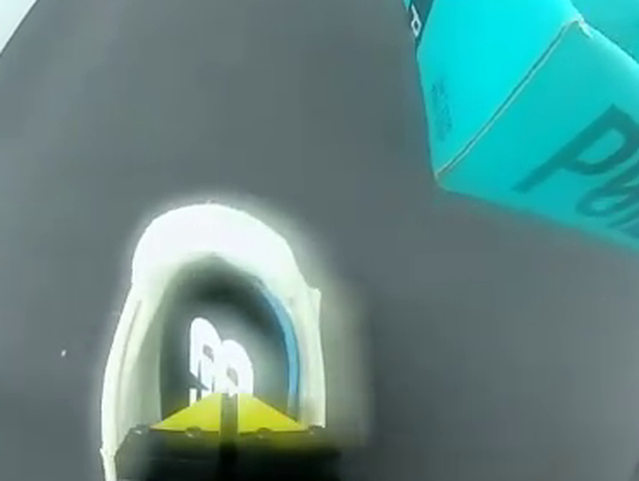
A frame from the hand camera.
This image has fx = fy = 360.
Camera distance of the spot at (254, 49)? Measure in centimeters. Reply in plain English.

The camera sees the spot at (254, 49) at a depth of 25.1 cm.

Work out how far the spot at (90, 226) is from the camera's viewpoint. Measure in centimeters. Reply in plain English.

In this image, the depth of the spot at (90, 226) is roughly 19.5 cm.

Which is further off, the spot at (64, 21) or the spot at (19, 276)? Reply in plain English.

Of the spot at (64, 21) and the spot at (19, 276), the more distant from the viewpoint is the spot at (64, 21).

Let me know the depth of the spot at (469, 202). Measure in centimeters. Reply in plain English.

The distance from the camera to the spot at (469, 202) is 24.0 cm.

